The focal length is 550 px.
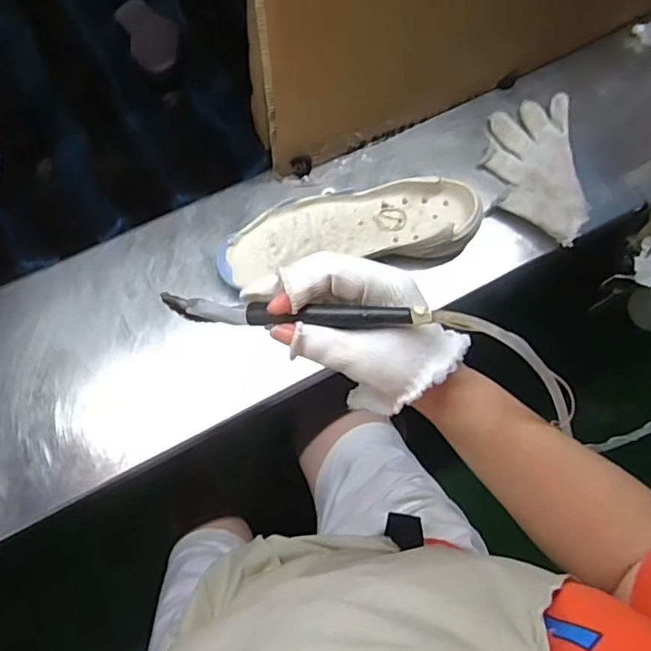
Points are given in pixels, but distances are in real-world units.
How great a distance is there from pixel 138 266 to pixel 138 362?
107 millimetres

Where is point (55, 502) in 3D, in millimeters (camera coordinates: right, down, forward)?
(-263, 173, 528)

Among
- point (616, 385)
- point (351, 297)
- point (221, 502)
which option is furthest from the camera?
point (616, 385)

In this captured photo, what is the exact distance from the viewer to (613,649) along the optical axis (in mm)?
230

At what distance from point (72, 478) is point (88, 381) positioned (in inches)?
3.80

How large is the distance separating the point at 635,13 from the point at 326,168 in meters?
0.46

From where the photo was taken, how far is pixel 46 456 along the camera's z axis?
540 mm

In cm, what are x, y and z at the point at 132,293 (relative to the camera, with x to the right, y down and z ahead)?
(-20.7, -3.3, 59.6)

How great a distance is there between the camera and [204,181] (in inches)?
28.37

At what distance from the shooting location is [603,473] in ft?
1.20

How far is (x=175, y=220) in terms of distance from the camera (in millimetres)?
633

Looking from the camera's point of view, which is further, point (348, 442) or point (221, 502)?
point (221, 502)

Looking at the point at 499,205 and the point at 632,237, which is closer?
the point at 499,205

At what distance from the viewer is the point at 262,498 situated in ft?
3.43

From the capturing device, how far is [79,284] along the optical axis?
59.7cm

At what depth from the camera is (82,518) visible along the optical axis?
0.96 metres

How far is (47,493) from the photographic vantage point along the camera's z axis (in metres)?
0.53

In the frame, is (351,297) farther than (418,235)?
No

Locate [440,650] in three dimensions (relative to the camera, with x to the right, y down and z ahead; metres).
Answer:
(0.047, 0.133, 0.220)

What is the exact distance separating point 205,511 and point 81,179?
62.7 cm

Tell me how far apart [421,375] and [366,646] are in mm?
148

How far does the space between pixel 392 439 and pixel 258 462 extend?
457 mm

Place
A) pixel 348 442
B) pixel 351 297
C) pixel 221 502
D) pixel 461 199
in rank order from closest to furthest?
pixel 351 297 → pixel 461 199 → pixel 348 442 → pixel 221 502
